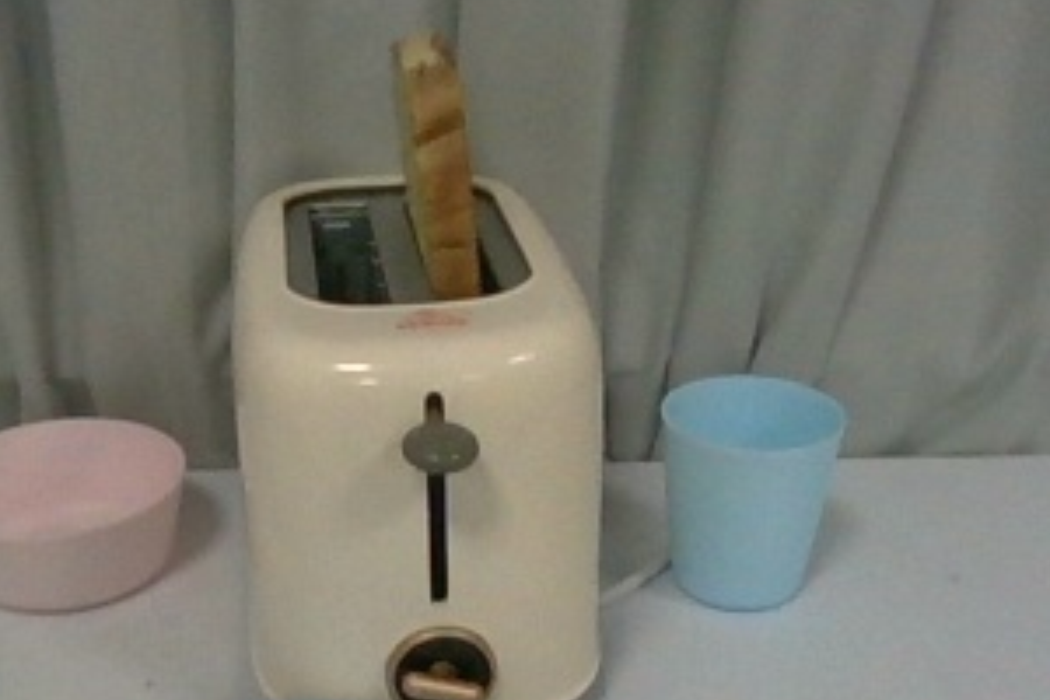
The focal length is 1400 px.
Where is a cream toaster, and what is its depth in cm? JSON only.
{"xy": [425, 442], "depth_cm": 44.4}
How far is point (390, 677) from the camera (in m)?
0.497
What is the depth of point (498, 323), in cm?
46.9
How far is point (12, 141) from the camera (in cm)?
61.8
